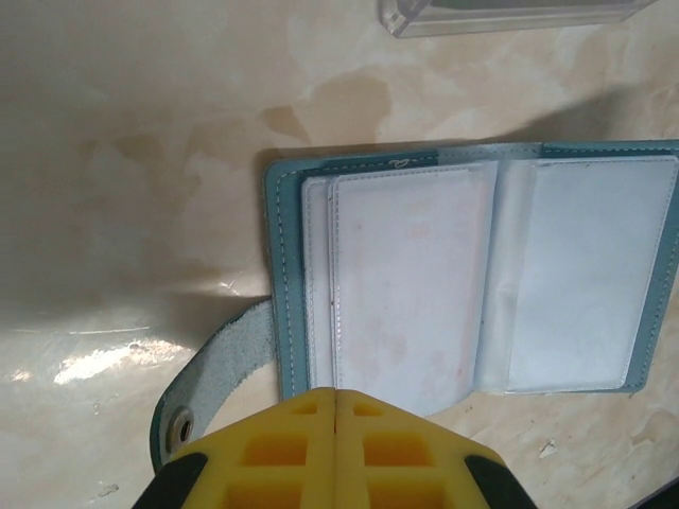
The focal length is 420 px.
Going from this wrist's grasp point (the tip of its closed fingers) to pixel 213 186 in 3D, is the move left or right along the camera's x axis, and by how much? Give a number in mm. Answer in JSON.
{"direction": "left", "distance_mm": 32}

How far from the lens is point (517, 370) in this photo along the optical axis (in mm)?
167

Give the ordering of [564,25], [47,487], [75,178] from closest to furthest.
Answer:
[75,178]
[47,487]
[564,25]

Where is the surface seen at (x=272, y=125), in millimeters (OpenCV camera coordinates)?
(-16, -36, 112)

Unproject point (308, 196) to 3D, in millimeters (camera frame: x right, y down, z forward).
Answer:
(-7, -17, 116)

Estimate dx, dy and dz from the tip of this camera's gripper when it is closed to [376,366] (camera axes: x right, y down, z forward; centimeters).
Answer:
(1.4, 0.3, 4.9)

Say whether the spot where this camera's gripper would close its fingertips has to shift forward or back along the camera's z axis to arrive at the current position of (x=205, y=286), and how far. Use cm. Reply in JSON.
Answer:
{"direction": "forward", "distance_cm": 2.5}

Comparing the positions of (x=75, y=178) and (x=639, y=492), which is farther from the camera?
(x=639, y=492)

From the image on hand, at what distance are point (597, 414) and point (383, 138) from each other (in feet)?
0.721

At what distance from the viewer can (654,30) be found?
0.531ft

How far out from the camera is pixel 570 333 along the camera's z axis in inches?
6.52

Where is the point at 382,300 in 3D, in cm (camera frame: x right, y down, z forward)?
(1.6, 1.4, 13.5)

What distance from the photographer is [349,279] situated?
128 mm

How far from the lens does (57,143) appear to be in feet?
0.307

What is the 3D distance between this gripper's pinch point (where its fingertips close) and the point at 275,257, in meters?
0.047

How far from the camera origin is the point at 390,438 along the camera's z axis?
72mm

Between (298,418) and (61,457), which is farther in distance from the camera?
(61,457)

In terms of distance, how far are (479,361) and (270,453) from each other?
0.376ft

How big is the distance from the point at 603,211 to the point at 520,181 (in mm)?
34

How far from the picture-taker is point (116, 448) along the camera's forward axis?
122 mm

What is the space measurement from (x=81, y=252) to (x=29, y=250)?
0.035ft

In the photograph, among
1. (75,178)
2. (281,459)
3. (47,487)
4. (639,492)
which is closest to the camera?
(281,459)

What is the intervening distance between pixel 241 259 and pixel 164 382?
43 mm

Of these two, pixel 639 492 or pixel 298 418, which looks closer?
pixel 298 418

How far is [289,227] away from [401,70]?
0.057 meters

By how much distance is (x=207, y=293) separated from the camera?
0.119 metres

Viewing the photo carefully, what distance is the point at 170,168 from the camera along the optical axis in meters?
0.105
